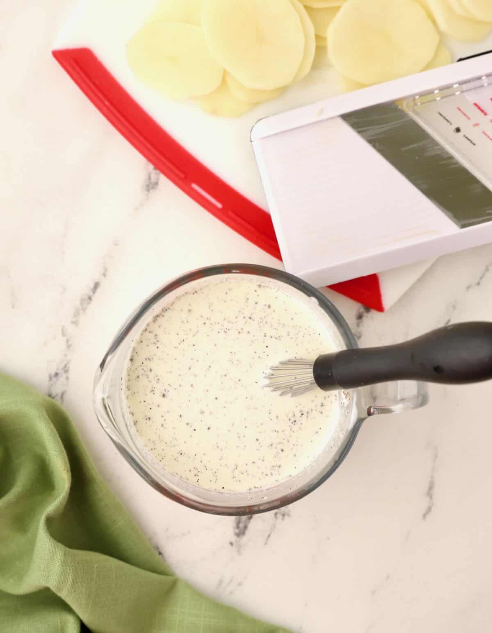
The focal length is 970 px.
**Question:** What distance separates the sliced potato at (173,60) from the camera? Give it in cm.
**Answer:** 58.3cm

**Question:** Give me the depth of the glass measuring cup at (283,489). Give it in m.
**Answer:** 0.575m

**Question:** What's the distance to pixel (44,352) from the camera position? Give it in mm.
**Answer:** 619mm

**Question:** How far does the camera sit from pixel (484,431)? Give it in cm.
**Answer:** 62.3cm

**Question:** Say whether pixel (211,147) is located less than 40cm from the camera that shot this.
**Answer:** No

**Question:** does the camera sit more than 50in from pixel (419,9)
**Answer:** No

